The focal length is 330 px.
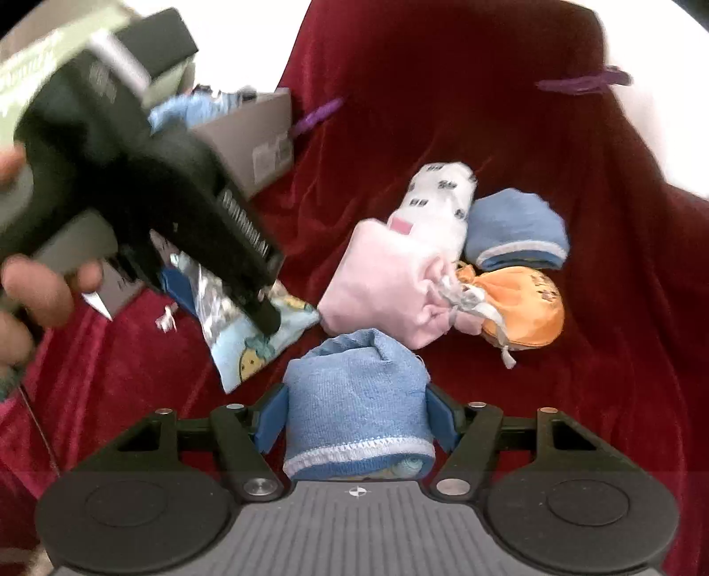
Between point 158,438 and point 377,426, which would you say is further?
point 377,426

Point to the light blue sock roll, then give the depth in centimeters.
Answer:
(355, 399), 11.0 centimeters

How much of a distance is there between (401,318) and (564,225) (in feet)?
0.537

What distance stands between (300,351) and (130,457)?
5.93 inches

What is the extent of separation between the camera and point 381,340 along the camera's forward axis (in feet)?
0.419

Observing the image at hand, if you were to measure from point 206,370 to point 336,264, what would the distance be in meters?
0.129

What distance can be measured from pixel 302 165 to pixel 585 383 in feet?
1.112

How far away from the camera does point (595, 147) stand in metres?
0.191

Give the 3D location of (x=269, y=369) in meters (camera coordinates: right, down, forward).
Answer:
(-0.052, 0.037, 0.198)

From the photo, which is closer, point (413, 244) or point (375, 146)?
point (413, 244)

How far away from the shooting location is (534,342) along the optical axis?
0.186m

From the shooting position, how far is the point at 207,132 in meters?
0.252

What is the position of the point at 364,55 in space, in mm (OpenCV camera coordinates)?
(10, -239, 242)

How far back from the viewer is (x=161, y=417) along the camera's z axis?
0.256 ft

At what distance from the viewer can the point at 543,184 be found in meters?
0.224

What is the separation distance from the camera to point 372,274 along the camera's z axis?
0.641ft

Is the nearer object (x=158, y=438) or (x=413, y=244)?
(x=158, y=438)

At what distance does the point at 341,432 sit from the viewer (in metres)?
0.104
